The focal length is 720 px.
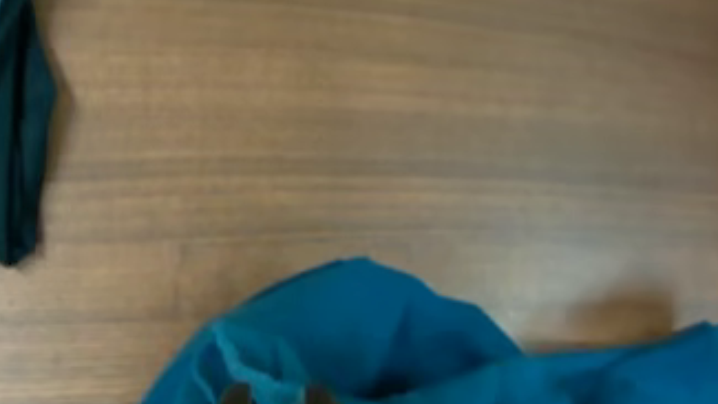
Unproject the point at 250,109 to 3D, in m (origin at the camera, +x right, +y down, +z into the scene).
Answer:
(-0.079, -0.068, 0.515)

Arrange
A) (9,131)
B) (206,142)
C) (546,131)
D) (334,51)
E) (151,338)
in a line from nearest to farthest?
(9,131)
(151,338)
(206,142)
(334,51)
(546,131)

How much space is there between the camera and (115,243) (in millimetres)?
461

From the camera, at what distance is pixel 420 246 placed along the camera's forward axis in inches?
21.20

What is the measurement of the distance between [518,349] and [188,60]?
313 millimetres

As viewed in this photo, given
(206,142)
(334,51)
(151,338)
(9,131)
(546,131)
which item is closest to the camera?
(9,131)

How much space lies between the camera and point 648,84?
25.63 inches

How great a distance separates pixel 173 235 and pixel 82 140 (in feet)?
0.292

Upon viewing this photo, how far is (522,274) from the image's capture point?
1.848 ft

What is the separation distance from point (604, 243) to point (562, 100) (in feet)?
0.401

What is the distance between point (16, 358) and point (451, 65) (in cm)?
38.6

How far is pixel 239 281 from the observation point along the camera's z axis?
0.485 metres

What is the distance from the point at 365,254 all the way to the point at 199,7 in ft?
0.720

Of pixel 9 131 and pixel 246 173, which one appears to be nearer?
pixel 9 131

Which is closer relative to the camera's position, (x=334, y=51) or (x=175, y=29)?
(x=175, y=29)

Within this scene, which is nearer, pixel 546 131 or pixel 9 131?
pixel 9 131

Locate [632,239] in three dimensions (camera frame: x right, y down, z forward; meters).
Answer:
(0.219, 0.029, 0.606)

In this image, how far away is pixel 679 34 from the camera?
0.678 metres

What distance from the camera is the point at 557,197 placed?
23.25 inches

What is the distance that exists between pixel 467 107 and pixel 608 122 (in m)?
0.132

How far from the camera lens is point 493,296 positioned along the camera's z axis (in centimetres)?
55.0

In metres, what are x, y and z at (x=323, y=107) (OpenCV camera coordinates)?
(-0.028, -0.071, 0.536)

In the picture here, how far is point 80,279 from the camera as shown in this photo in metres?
0.448
